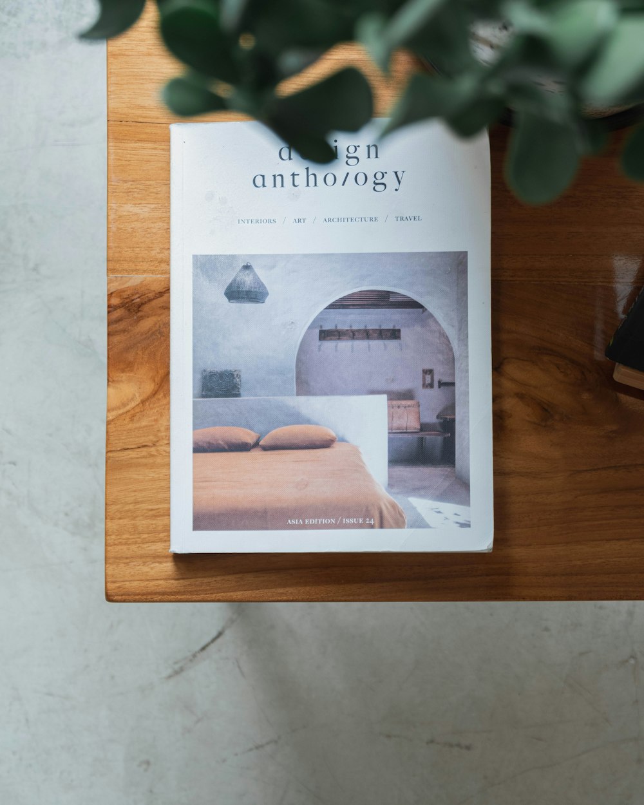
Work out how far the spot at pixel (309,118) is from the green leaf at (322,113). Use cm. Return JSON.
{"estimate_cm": 0.7}
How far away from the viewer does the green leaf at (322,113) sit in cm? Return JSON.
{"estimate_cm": 50.8}
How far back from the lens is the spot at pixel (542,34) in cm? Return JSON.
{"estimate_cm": 48.0}
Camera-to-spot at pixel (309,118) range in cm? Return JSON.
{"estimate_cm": 51.0}
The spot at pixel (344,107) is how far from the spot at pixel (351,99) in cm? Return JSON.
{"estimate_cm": 0.5}
